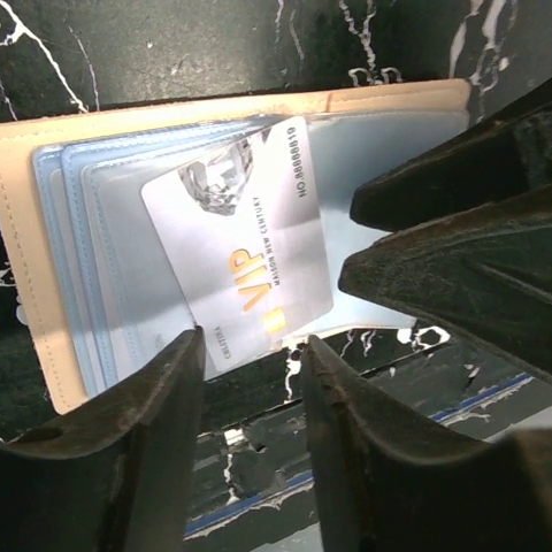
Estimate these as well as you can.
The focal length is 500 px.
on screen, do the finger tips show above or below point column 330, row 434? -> above
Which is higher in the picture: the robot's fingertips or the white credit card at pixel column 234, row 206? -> the white credit card at pixel column 234, row 206
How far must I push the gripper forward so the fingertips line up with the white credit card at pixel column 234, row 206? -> about 0.037m
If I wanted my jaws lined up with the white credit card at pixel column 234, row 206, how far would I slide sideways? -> left: 0.005m
